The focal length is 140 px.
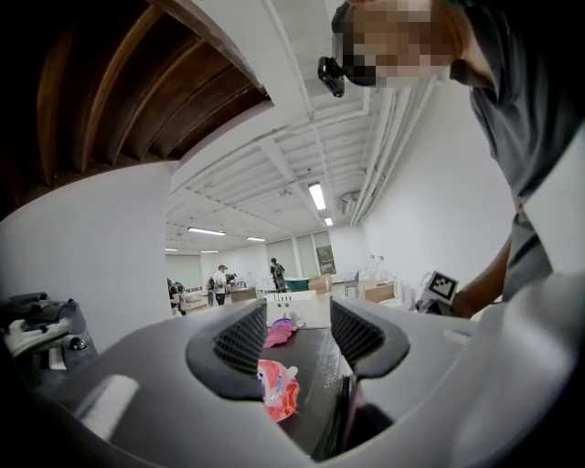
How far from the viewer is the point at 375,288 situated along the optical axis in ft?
7.903

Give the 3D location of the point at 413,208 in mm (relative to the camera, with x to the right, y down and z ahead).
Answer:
(1711, -366, 1649)

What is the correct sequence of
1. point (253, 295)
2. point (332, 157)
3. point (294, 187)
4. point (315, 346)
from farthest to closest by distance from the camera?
1. point (253, 295)
2. point (294, 187)
3. point (332, 157)
4. point (315, 346)

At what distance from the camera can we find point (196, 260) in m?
4.380

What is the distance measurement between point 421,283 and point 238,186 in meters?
3.140

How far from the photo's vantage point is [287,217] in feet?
13.379

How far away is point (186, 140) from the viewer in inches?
40.19

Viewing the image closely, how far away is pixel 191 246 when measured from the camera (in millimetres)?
3994

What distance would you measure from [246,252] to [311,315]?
3200 mm

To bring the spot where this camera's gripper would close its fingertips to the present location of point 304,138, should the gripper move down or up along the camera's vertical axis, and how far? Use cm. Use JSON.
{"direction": "up", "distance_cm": 120.4}

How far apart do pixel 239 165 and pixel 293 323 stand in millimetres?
2021

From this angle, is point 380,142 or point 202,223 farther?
point 202,223

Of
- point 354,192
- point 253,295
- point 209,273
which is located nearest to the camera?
point 354,192

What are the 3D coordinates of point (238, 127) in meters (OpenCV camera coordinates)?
(-0.486, -0.891, 0.938)

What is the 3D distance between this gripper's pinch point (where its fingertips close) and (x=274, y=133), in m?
1.368

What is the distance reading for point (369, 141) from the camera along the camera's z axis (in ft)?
4.787

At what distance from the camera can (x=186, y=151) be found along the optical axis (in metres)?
1.150

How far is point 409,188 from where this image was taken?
1636 mm

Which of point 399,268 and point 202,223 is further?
point 202,223

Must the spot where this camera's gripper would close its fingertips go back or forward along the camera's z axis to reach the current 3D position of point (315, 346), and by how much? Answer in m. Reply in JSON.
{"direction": "forward", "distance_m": 0.370}

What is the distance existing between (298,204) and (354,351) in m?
3.347

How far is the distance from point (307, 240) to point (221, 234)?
2.895 meters

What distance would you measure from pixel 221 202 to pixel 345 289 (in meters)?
4.196

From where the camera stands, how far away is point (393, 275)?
9.254 ft

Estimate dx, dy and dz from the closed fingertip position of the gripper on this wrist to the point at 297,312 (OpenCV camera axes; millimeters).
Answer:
(18, 1649, 2658)

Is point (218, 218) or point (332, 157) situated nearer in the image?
point (332, 157)

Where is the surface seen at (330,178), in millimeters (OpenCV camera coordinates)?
(638, -1035, 2447)
